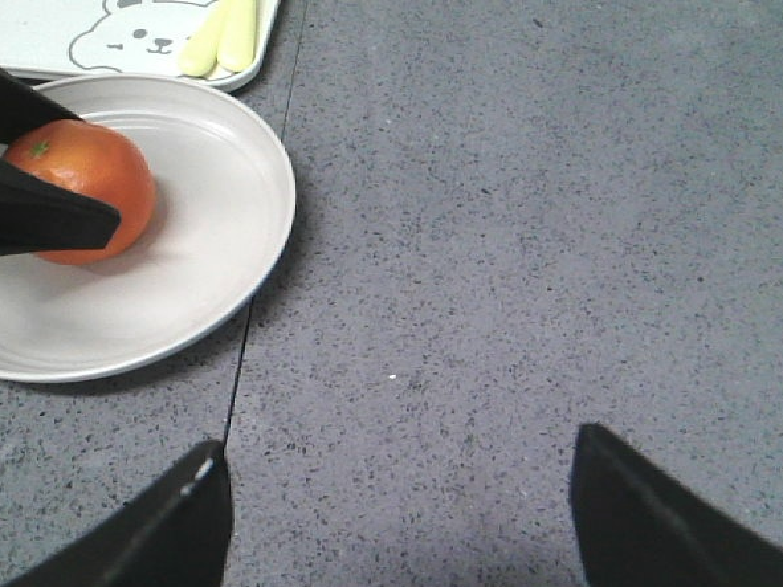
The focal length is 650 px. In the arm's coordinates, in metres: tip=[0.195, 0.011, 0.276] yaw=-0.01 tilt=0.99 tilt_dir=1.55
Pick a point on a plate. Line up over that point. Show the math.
Plate: pixel (53, 323)
Where the gripper would land: below the picture
Offset right in the picture ≈ -0.167 m
Offset up in the picture ≈ 0.135 m
Picture right, in the arm's axes = (cos(yaw), sin(yaw)) = (cos(-0.01), sin(-0.01)) = (1.000, -0.010)
Picture up, in the arm's axes = (-sin(yaw), cos(yaw)) = (0.010, 1.000)
Move = offset right * picture right + offset up * picture up = -0.167 * (1.000, -0.010) + 0.135 * (0.010, 1.000) = (-0.166, 0.137) m
New position = tip + move = (0.195, 0.011) + (-0.166, 0.137) = (0.029, 0.148) m
Length of the move = sqrt((-0.166)^2 + 0.137^2) = 0.215 m
Lined up to begin with (within 0.02 m)? 0.215 >= 0.02, so no
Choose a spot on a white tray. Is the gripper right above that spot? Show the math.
White tray: pixel (36, 39)
Where the gripper would land: below the picture
Offset right in the picture ≈ -0.239 m
Offset up in the picture ≈ 0.354 m
Picture right, in the arm's axes = (cos(yaw), sin(yaw)) = (cos(-0.01), sin(-0.01)) = (1.000, -0.010)
Picture up, in the arm's axes = (-sin(yaw), cos(yaw)) = (0.010, 1.000)
Move = offset right * picture right + offset up * picture up = -0.239 * (1.000, -0.010) + 0.354 * (0.010, 1.000) = (-0.235, 0.356) m
New position = tip + move = (0.195, 0.011) + (-0.235, 0.356) = (-0.040, 0.367) m
Length of the move = sqrt((-0.235)^2 + 0.356^2) = 0.427 m
Lined up (within 0.02 m)? 0.427 >= 0.02, so no
